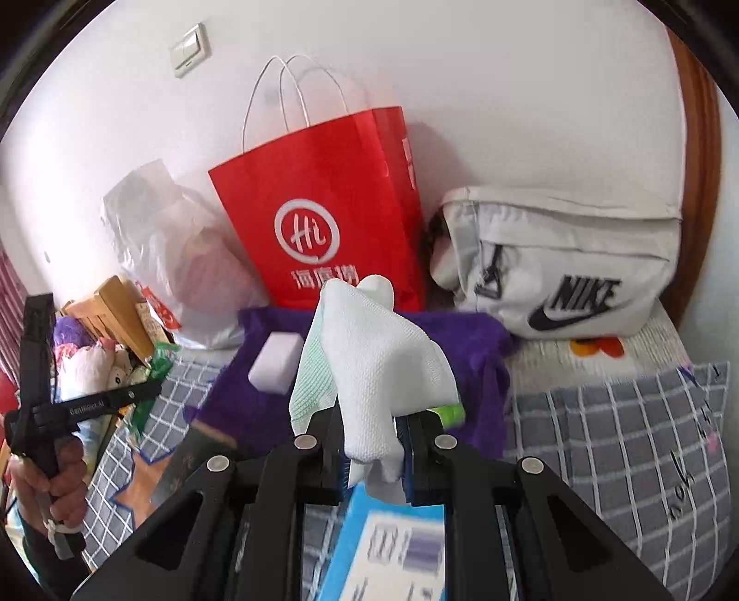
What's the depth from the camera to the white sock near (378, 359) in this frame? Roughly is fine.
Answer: Maybe 87mm.
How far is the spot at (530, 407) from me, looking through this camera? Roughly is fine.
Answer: Around 249mm.
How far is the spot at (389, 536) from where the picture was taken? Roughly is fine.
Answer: That's 150mm.
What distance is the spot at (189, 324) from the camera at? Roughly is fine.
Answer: Looks like 372mm.
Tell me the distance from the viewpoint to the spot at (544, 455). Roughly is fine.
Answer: Approximately 207mm.
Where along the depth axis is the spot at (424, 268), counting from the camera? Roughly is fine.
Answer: 361mm from the camera.
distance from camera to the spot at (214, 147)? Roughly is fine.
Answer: Maybe 370mm.
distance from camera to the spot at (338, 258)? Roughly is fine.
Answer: 330mm, roughly.
